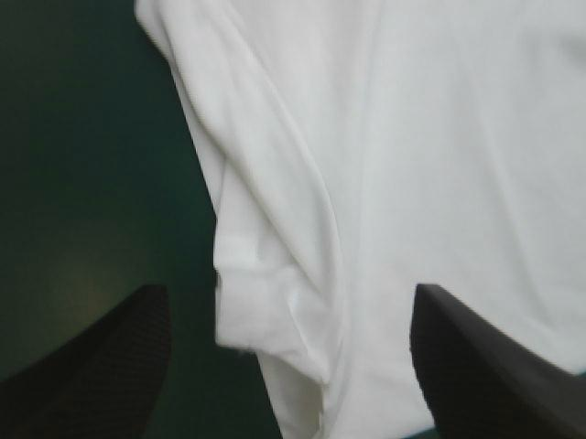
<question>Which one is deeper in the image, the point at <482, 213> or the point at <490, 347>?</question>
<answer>point at <482, 213></answer>
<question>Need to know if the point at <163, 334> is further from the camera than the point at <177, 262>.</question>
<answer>No</answer>
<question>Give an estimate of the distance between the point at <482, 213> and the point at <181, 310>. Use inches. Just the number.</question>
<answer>7.1</answer>
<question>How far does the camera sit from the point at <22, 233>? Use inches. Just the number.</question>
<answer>9.8</answer>
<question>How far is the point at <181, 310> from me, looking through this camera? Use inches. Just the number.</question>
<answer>10.0</answer>
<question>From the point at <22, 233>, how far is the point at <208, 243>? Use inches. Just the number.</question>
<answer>3.9</answer>
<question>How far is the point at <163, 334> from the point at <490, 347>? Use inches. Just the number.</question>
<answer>2.9</answer>
